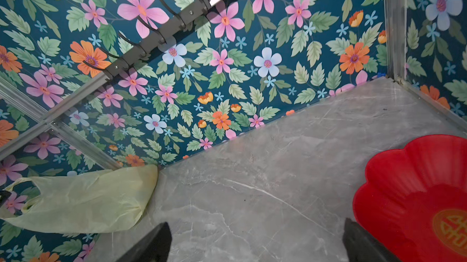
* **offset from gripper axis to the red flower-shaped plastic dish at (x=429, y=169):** 11.5 in right, 3.7 in down.
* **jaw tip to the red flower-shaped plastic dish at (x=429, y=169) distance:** 13.9 in.
